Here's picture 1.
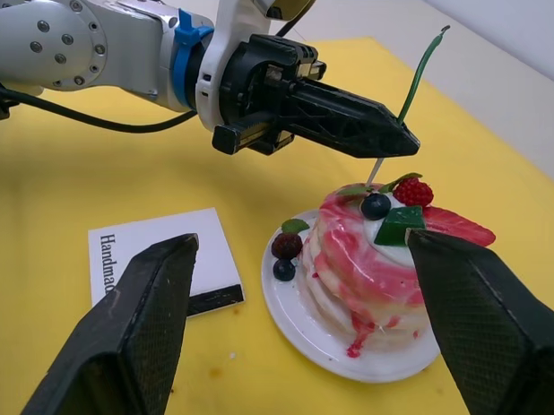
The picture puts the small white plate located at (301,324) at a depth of 20.2 cm.
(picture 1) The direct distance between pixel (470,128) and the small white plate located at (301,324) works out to 33.4 cm.
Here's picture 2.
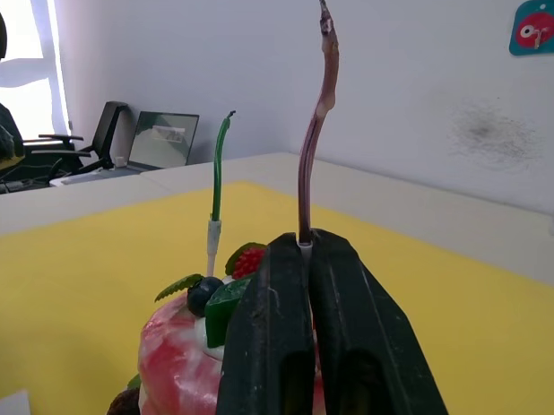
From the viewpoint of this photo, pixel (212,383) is 10.9 cm away.
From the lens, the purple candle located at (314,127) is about 9.1 cm away.
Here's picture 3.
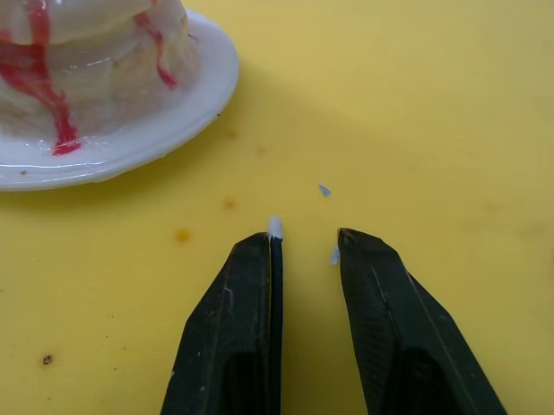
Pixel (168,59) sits 11.7 cm from the camera.
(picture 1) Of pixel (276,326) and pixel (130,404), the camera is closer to pixel (130,404).
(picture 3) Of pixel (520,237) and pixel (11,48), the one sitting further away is pixel (520,237).
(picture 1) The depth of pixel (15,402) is 16.4 cm.
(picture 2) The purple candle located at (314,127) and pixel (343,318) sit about 4.9 cm from each other.
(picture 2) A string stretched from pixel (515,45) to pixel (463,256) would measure 38.8 cm.
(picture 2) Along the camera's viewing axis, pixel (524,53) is 52.3 cm out.
